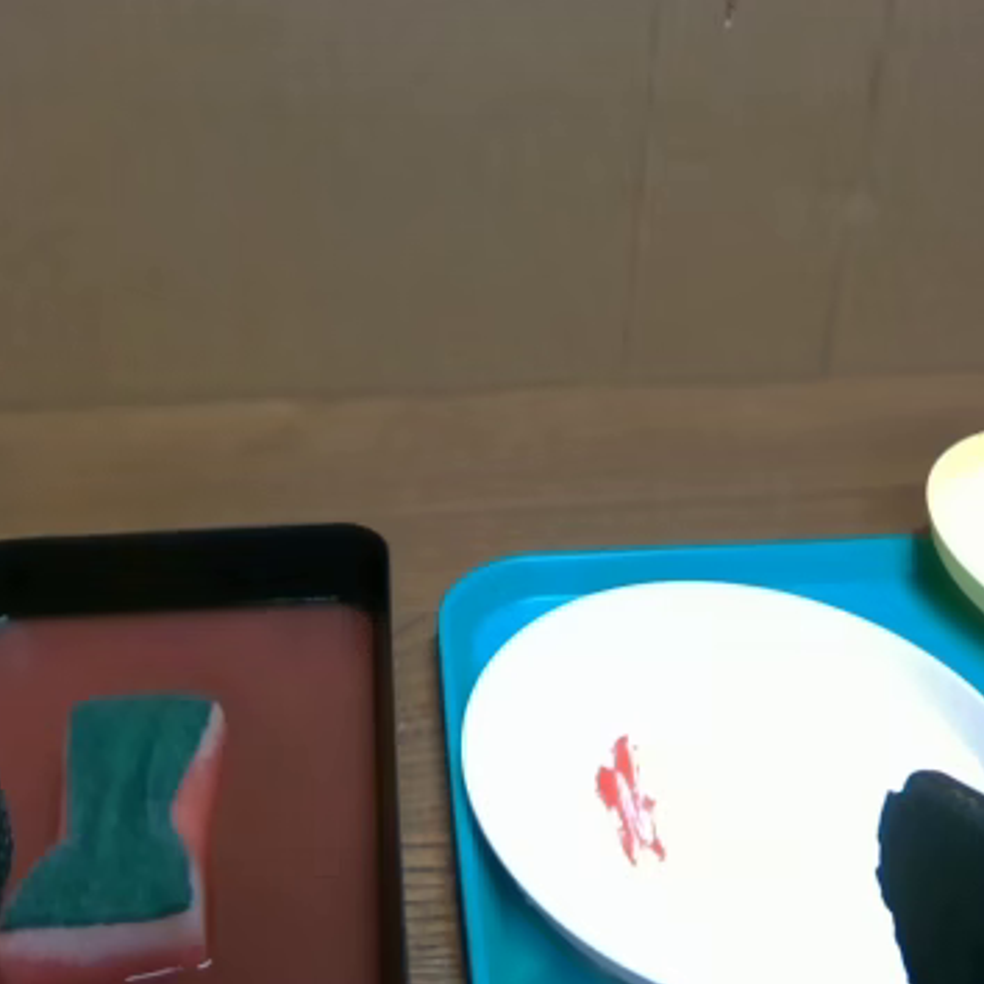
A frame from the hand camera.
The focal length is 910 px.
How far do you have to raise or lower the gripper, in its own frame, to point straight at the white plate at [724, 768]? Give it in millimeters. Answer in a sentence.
The up/down move of the end effector in its own frame that lines it up with the white plate at [724, 768] is 155 millimeters down.
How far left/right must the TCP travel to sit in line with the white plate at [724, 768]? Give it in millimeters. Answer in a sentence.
The left/right gap between the gripper fingers and the white plate at [724, 768] measures 97 millimeters to the right.
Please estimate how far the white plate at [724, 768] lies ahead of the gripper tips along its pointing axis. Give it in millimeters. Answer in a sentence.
The approach depth from the fingertips to the white plate at [724, 768] is about 171 millimeters.
